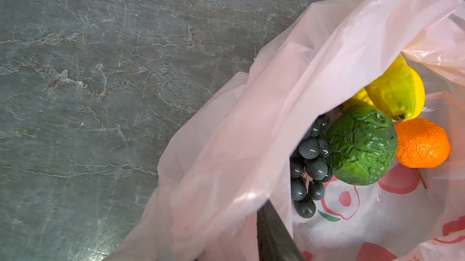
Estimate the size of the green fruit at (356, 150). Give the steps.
Actual span ≈ 6.7 cm
Edge pixels: (336, 176), (385, 115)
Span in the image = √((385 − 336)² + (176 − 115)²) = 78 px
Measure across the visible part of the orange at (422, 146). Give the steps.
Actual span ≈ 4.9 cm
Edge pixels: (422, 119), (423, 167)
Span in the image = √((423 − 422)² + (167 − 119)²) = 48 px
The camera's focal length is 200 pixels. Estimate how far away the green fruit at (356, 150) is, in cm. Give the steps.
Depth = focal length × actual span ÷ span in the image = 200 × 6.7 ÷ 78 = 17.2 cm
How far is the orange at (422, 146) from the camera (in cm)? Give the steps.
Depth = focal length × actual span ÷ span in the image = 200 × 4.9 ÷ 48 = 20.4 cm
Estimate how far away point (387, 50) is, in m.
0.106
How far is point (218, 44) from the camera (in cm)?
20.6
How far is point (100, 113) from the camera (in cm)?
16.0
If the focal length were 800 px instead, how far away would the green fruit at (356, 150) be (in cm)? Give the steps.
Depth = focal length × actual span ÷ span in the image = 800 × 6.7 ÷ 78 = 68.7 cm
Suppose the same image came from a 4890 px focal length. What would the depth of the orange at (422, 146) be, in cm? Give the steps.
Depth = focal length × actual span ÷ span in the image = 4890 × 4.9 ÷ 48 = 499.2 cm
